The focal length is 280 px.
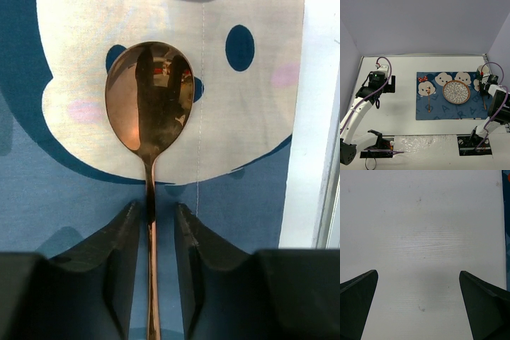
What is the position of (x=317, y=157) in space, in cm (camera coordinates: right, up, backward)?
(8.3, 0.7, -16.1)

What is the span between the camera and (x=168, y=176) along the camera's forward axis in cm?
14.6

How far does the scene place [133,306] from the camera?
0.17 meters

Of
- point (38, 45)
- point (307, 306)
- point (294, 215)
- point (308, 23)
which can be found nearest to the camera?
point (307, 306)

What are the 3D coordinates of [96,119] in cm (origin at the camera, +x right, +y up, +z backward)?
(-3.5, 2.4, -13.0)

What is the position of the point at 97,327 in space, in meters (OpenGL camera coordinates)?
(-0.018, -0.038, -0.067)

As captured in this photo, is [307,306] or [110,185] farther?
[110,185]

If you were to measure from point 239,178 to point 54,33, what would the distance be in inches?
4.50

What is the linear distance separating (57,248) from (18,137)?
0.06 metres

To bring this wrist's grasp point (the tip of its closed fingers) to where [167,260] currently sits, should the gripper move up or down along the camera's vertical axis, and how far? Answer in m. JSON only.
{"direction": "down", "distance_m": 0.032}

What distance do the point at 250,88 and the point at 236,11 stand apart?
36 mm

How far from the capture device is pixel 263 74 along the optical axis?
0.14 meters

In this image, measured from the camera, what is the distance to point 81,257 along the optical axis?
7.4cm

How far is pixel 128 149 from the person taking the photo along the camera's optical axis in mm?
127

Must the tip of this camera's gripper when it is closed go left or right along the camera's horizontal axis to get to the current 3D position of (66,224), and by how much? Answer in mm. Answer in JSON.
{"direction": "left", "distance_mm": 46}

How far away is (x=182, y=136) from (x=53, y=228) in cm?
8.2

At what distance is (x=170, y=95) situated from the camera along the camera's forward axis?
0.12 meters

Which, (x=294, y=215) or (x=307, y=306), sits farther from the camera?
(x=294, y=215)

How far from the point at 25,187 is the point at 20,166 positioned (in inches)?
0.43

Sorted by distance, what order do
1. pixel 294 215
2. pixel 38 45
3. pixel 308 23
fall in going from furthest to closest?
pixel 294 215 → pixel 308 23 → pixel 38 45

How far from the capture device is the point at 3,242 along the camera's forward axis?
139mm

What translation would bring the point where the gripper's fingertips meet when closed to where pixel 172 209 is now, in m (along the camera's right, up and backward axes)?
(0.009, -0.001, -0.002)

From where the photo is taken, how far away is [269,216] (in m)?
0.17

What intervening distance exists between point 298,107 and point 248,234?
0.07 metres

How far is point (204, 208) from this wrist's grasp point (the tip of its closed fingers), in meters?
0.03

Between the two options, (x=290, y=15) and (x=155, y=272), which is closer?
(x=290, y=15)

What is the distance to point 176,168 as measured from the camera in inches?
5.72
